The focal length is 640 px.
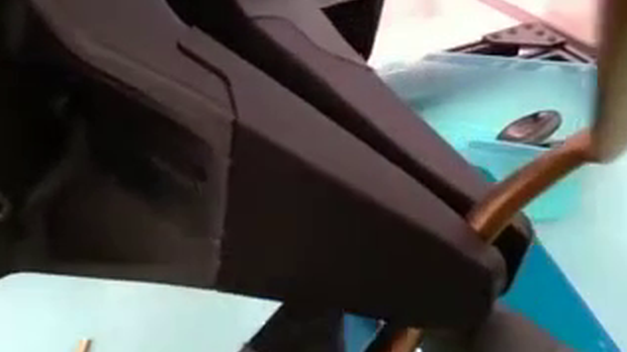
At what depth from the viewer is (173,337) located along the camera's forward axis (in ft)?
1.41

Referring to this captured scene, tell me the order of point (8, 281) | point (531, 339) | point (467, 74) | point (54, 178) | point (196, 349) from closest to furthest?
point (531, 339)
point (54, 178)
point (196, 349)
point (8, 281)
point (467, 74)

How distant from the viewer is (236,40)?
0.09 m

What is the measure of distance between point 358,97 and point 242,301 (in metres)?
0.38

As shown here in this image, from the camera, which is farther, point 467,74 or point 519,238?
point 467,74

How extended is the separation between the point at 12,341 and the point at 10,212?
1.331 feet

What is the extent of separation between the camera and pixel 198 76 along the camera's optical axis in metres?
0.08

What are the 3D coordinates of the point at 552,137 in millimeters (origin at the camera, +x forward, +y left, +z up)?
(516, -195, 31)

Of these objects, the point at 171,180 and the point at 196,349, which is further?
the point at 196,349

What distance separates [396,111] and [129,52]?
1.41 inches

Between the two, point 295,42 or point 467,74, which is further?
point 467,74

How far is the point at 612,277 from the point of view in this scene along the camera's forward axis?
40.9 centimetres

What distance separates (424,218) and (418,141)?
1.2 centimetres

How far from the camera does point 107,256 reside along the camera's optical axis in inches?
3.81

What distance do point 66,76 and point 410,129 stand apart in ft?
0.16

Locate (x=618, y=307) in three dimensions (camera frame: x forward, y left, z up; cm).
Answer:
(38.8, -18.8, -8.1)

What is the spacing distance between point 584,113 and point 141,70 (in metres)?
0.50

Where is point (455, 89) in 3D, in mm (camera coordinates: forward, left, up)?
(582, -130, 78)

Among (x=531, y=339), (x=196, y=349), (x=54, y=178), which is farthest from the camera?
(x=196, y=349)

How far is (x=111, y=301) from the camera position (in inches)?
18.48

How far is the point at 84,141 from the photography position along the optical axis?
0.10 m

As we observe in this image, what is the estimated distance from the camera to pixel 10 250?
9.9 cm

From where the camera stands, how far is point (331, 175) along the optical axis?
0.259 ft
